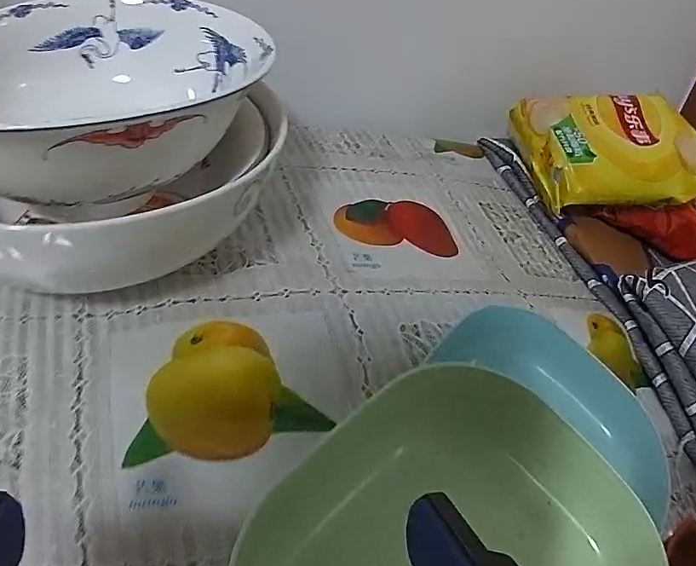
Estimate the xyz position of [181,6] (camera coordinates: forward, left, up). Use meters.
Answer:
(0.267, 0.086, 0.166)

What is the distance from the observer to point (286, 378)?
22.0 cm

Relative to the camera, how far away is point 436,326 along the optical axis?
275 millimetres

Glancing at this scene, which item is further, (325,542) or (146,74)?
(146,74)

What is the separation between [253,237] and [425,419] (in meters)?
0.152

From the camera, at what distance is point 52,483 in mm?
157

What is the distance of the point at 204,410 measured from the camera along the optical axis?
194mm

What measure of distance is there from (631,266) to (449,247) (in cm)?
18.0

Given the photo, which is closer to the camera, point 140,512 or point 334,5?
point 140,512

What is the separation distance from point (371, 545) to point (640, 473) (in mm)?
167

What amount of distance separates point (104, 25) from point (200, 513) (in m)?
0.276

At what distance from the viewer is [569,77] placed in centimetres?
46.8

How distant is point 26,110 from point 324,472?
25.6cm

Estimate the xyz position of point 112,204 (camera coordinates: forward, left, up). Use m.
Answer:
(0.195, 0.093, 0.034)

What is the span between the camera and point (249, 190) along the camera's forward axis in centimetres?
20.8

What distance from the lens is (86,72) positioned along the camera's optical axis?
0.270 m

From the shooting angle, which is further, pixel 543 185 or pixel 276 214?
pixel 543 185

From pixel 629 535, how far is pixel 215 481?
15.9 centimetres

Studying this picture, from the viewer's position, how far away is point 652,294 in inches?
11.98

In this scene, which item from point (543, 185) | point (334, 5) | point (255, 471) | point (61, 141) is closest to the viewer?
point (61, 141)

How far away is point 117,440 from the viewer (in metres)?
0.176

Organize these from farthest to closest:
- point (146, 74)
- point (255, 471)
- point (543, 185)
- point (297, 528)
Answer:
1. point (543, 185)
2. point (146, 74)
3. point (255, 471)
4. point (297, 528)

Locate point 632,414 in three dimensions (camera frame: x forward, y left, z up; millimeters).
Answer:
(241, -154, -60)
